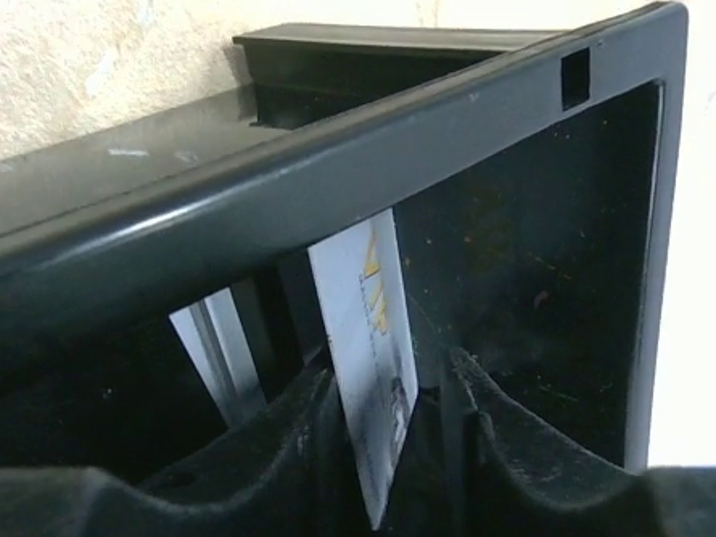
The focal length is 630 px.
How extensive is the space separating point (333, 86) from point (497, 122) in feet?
0.15

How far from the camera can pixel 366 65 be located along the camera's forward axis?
0.333ft

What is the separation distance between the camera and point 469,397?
0.347 ft

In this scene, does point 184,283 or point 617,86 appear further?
point 617,86

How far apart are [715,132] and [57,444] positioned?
1.059 feet

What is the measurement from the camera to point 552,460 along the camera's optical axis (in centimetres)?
7.8

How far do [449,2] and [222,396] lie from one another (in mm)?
117

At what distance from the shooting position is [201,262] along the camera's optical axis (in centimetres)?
5.3

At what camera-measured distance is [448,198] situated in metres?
0.14

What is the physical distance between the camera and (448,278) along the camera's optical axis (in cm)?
15.5

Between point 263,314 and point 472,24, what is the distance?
102 millimetres

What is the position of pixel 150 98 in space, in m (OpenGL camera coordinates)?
(-0.040, 0.033, -0.125)

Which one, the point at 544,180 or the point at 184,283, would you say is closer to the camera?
the point at 184,283

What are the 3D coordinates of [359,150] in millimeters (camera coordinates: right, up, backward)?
(0, 11, -61)

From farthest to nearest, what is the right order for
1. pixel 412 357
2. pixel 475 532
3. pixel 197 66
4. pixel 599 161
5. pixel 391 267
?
pixel 412 357 > pixel 391 267 > pixel 197 66 > pixel 599 161 > pixel 475 532

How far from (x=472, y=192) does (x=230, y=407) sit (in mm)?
73

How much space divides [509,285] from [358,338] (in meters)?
0.04

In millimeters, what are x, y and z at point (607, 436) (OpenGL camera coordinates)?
(56, -38, -137)

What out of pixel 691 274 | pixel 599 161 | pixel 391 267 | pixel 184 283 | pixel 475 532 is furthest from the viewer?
pixel 691 274

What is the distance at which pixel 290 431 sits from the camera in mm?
92

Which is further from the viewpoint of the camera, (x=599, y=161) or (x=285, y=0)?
(x=285, y=0)

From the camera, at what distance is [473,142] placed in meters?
0.07

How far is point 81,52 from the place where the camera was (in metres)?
0.12
